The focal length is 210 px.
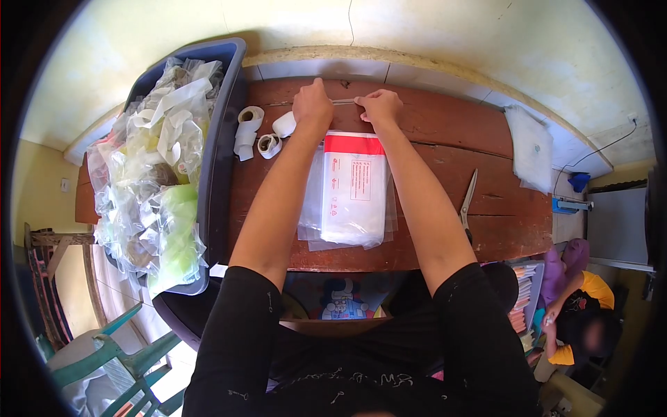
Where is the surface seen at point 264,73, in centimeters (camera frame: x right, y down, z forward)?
(-17.3, -34.4, 40.5)

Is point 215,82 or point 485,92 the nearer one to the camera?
point 215,82

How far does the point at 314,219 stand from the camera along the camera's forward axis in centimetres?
41.0

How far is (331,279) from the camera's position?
2.280ft

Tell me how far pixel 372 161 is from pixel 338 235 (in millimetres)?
158

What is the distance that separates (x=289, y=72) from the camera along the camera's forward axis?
1.344 ft

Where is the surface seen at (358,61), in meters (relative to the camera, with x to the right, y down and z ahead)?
(0.048, -0.347, 0.384)

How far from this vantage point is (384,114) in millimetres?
340

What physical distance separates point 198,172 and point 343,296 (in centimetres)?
60.1

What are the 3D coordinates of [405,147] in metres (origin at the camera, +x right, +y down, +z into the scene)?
(0.109, -0.110, 0.313)

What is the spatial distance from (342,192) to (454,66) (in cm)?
44.0

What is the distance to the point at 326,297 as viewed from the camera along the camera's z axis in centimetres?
70.4

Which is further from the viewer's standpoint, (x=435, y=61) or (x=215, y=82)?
(x=435, y=61)

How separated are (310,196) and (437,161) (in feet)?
0.934

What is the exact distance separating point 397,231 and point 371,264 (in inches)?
3.32

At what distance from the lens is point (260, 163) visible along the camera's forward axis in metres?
0.418

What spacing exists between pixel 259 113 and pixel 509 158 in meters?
0.635

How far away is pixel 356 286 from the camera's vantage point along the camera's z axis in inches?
27.30

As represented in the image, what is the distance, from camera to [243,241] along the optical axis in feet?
0.800

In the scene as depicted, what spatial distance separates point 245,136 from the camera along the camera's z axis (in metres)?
0.381
